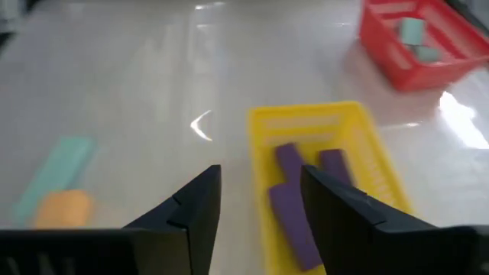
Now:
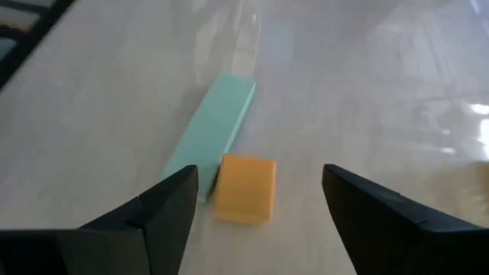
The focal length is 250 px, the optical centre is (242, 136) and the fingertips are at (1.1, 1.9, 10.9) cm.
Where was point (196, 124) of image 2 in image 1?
[39, 177]
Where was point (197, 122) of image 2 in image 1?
[39, 176]
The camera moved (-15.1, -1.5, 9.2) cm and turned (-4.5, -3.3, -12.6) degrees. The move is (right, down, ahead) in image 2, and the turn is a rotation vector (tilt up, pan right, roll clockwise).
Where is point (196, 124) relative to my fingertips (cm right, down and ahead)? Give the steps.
Same point in image 1: (39, 177)
Lens distortion: small
Without the rotation = (39, 177) rotated by (4.5, 3.3, 12.6) degrees = (61, 114)
Shift in x = 61 - 196 = -135 px
Pixels from centre = 61 - 242 = -181 px
Depth = (focal length * move right - pixels from centre * move ahead) / shift = (250 * (-15.1) - (-181) * 9.2) / (-135) = (-3775 - (-1665.2)) / (-135) = -2109.8 / (-135) = 15.6 cm
Right of the camera = (x - centre x) * depth / focal length = (196 - 242) * 15.6 / 250 = -2.9 cm
Down from the camera = (y - centre y) * depth / focal length = (124 - 136) * 15.6 / 250 = -0.7 cm
From the fingertips = (right, down, depth) - fingertips = (-2.9, -0.7, 15.6) - (1.1, 1.9, 10.9) = (-4.0, -2.6, 4.7) cm
If I closed now, would that point be between the fingertips? no
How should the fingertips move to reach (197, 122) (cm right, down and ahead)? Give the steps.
Same point in image 1: (39, 176)
Lens distortion: small
Without the rotation = (39, 176) rotated by (4.5, 3.3, 12.6) degrees = (61, 113)
Shift in x = 61 - 197 = -136 px
Pixels from centre = 61 - 242 = -181 px
Depth = (focal length * move right - pixels from centre * move ahead) / shift = (250 * (-15.1) - (-181) * 9.2) / (-136) = (-3775 - (-1665.2)) / (-136) = -2109.8 / (-136) = 15.5 cm
Right of the camera = (x - centre x) * depth / focal length = (197 - 242) * 15.5 / 250 = -2.8 cm
Down from the camera = (y - centre y) * depth / focal length = (122 - 136) * 15.5 / 250 = -0.9 cm
From the fingertips = (right, down, depth) - fingertips = (-2.8, -0.9, 15.5) - (1.1, 1.9, 10.9) = (-3.9, -2.8, 4.6) cm
If I closed now, would that point be between the fingertips? no
